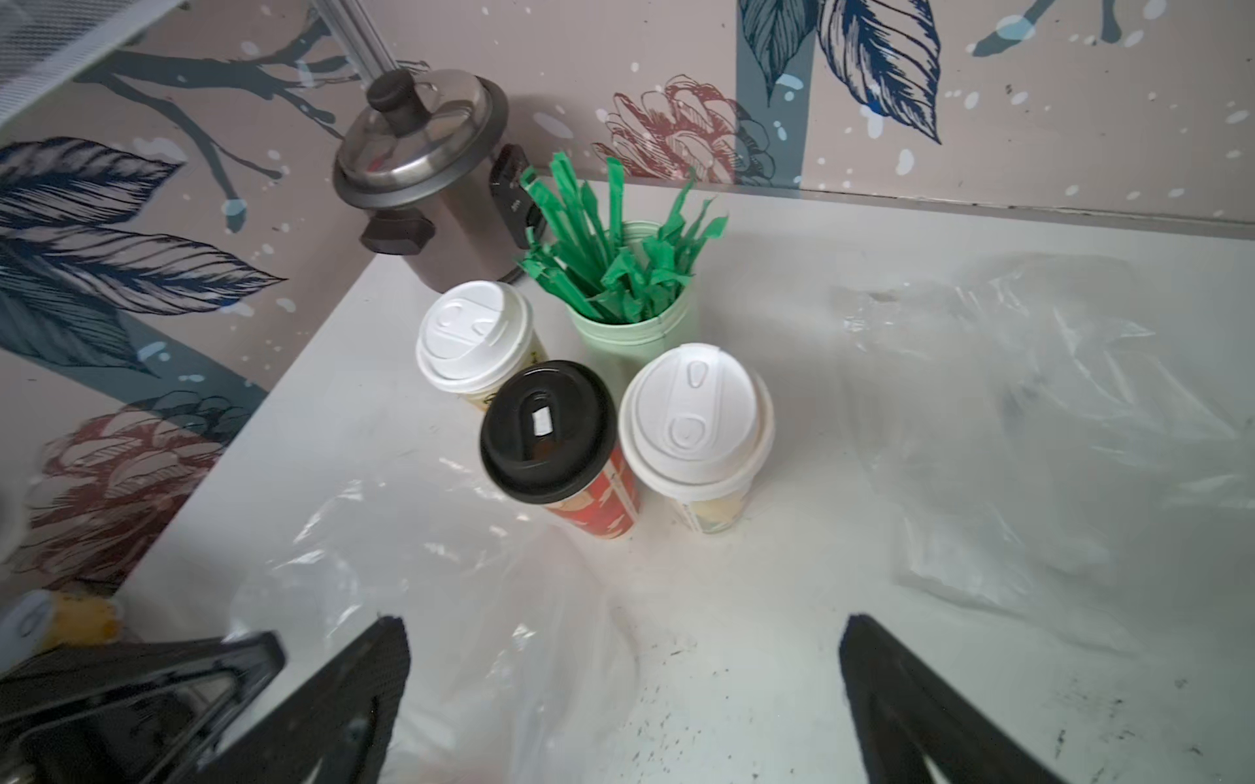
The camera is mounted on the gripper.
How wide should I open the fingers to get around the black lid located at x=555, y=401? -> Maybe 8.6 centimeters.
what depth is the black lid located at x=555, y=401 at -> Depth: 26.9 centimeters.
